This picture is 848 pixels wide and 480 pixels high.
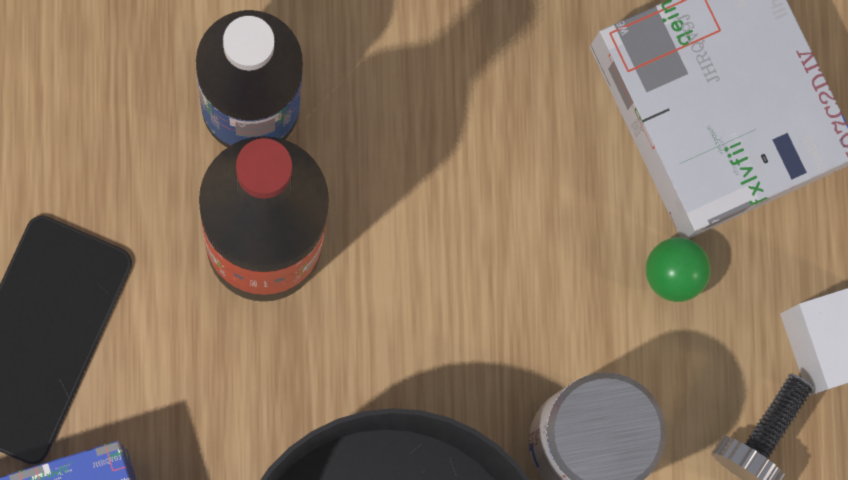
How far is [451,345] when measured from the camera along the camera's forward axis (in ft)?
5.164

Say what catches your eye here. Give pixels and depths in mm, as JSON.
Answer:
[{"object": "phone", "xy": [51, 328], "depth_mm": 1550}, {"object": "bottle", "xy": [249, 77], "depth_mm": 1424}]

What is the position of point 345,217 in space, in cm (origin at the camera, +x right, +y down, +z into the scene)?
(-5.2, -1.5, 158.2)

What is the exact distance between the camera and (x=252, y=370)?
5.128 feet

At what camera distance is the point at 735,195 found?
5.087 feet

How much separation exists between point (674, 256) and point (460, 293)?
0.144m

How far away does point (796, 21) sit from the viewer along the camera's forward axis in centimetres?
157.0

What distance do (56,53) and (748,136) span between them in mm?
462

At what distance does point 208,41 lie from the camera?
56.89 inches

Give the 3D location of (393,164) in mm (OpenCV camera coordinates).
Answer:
(-20, -50, 1589)

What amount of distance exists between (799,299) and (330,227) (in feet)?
1.043

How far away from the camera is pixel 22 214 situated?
1.567m

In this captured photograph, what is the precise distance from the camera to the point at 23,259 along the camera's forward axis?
1.555 meters

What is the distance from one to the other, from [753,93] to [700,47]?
1.81 inches

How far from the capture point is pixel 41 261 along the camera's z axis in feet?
5.104
